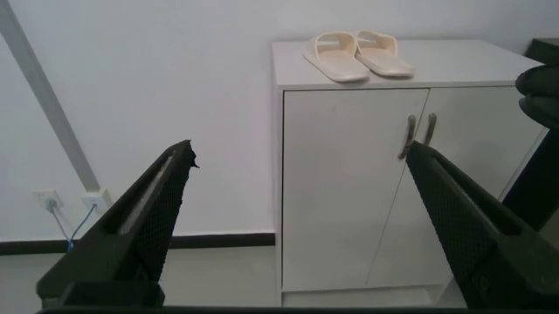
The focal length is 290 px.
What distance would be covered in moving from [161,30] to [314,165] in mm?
394

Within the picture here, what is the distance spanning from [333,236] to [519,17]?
1.987ft

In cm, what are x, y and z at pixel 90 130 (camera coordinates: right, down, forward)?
(-43.1, -6.8, 65.3)

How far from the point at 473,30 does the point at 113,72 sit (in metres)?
0.765

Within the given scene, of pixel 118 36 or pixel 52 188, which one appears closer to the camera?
pixel 118 36

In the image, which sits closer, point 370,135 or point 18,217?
point 370,135

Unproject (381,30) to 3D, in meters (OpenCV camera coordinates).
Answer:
(0.214, -0.265, 0.579)

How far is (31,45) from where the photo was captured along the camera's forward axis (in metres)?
0.550

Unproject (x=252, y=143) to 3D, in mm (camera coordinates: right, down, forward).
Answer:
(-59, -40, 694)

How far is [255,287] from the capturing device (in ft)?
2.676

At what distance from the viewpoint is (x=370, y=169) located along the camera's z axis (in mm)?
473

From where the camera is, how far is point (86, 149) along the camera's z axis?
680 millimetres

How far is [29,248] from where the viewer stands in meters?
0.858

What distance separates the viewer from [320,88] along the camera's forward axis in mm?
380

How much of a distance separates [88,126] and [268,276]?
615 mm

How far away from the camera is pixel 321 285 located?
27.66 inches

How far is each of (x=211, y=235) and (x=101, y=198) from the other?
0.316 metres

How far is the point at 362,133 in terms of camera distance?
0.430m

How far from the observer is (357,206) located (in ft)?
1.728

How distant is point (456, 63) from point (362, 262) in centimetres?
45.3

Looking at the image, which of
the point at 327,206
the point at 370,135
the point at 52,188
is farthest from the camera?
the point at 52,188

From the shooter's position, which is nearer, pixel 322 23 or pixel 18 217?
pixel 322 23

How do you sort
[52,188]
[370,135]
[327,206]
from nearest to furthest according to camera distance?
[370,135], [327,206], [52,188]
